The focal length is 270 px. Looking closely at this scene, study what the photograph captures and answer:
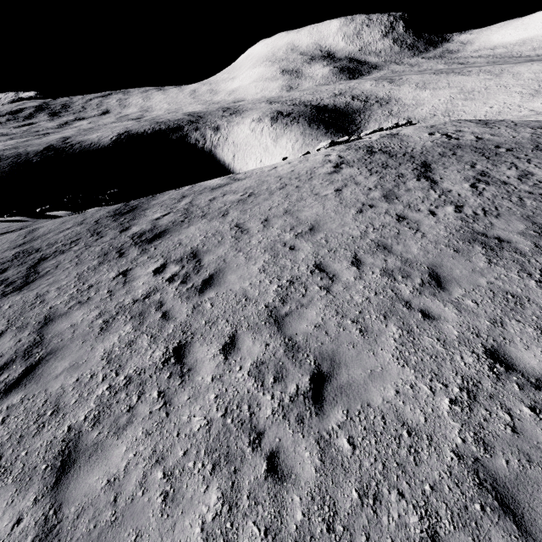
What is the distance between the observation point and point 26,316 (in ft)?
23.1

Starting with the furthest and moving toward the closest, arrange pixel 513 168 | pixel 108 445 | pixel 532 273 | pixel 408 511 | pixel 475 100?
1. pixel 475 100
2. pixel 513 168
3. pixel 532 273
4. pixel 108 445
5. pixel 408 511

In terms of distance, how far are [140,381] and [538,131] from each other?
24.8 meters

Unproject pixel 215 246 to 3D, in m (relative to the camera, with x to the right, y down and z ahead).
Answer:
(-1.85, -0.81, 9.04)

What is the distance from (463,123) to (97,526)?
3042cm

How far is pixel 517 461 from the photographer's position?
345 cm

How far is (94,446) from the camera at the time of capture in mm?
4168

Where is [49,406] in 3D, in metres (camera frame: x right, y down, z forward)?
(-3.94, 2.40, 4.82)

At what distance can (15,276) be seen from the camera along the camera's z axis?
8852mm

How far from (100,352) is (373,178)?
12760 millimetres

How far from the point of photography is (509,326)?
5.16 m

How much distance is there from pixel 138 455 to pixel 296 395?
8.27 feet

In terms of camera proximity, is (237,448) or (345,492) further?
(237,448)

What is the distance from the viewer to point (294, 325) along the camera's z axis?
5.78m

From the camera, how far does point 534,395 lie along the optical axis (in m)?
4.09

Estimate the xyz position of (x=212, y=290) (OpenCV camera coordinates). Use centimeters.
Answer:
(-154, 50, 711)

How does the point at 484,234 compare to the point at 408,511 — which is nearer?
the point at 408,511

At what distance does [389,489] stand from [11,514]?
4.92 meters

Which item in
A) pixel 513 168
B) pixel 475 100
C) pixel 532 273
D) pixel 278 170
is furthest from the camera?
pixel 475 100

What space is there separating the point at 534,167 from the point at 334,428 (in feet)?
48.7

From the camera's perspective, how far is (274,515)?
327 centimetres

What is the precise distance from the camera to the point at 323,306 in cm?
614
